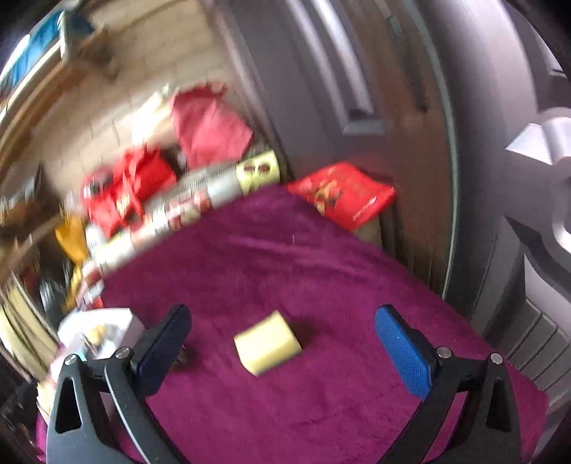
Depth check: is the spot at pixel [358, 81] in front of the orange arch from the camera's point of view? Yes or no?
I don't see the orange arch anywhere in the frame.
